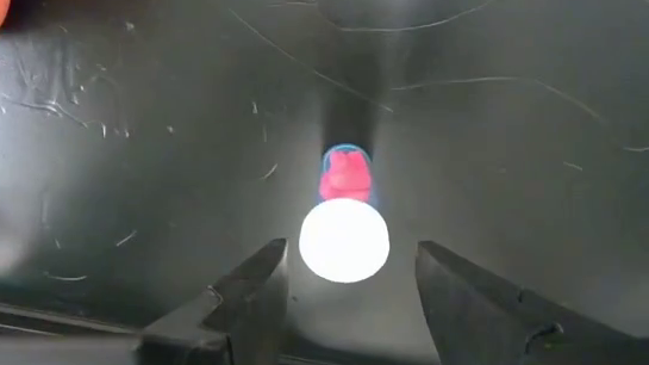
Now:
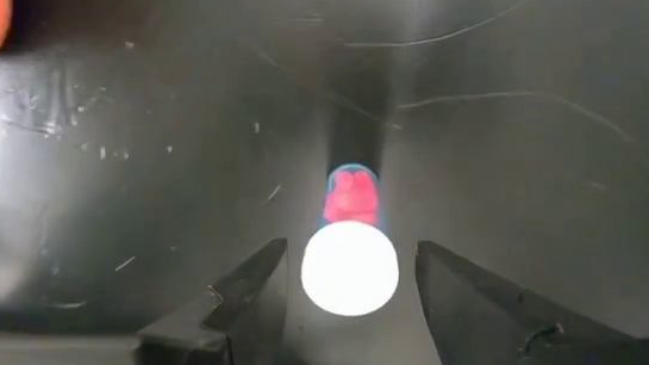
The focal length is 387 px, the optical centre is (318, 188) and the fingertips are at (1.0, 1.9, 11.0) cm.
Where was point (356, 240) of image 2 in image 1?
[350, 218]
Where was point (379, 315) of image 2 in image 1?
[370, 283]
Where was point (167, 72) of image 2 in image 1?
[167, 53]
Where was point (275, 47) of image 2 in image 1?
[271, 30]
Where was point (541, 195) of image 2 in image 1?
[524, 176]
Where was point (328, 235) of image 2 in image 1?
[324, 212]
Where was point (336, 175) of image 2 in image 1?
[330, 155]
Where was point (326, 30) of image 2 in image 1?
[321, 15]
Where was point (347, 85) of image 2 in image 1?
[340, 68]
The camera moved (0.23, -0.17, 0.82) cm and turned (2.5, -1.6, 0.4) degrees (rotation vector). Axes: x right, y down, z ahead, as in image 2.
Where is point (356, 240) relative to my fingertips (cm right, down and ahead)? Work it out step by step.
In image 1: (350, 218)
Lens distortion: small
Without the rotation = (350, 218) rotated by (-2.5, 1.6, -0.4) degrees = (361, 235)
Shift in x = 361 − 356 = 5 px, too small to triangulate
Estimated depth ≈ 11.3 cm
Right of the camera = (x − centre x) × depth / focal length = (356 − 318) × 11.3 / 387 = 1.1 cm
Down from the camera = (y − centre y) × depth / focal length = (240 − 188) × 11.3 / 387 = 1.5 cm
Offset = (right, down, depth) − fingertips = (1.1, 1.5, 11.3) − (1.0, 1.9, 11.0) = (0.1, -0.4, 0.3) cm
Between the fingers? yes
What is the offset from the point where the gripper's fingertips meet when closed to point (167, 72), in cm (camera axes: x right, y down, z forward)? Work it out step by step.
In image 1: (167, 53)
Lens distortion: small
Without the rotation = (167, 53) rotated by (-2.5, 1.6, -0.4) degrees = (180, 74)
Shift in x = 180 − 167 = 13 px
Pixels from centre = 180 − 318 = -138 px
Depth = (focal length × move right − pixels from centre × move ahead) / shift = (387 × 0.23 − (-138) × 0.82) / 13 = (89.01 − (-113.16)) / 13 = 202.17 / 13 = 15.6 cm
Right of the camera = (x − centre x) × depth / focal length = (167 − 318) × 15.6 / 387 = -6.1 cm
Down from the camera = (y − centre y) × depth / focal length = (72 − 188) × 15.6 / 387 = -4.7 cm
Offset = (right, down, depth) − fingertips = (-6.1, -4.7, 15.6) − (1.0, 1.9, 11.0) = (-7.1, -6.6, 4.6) cm
Between the fingers? no
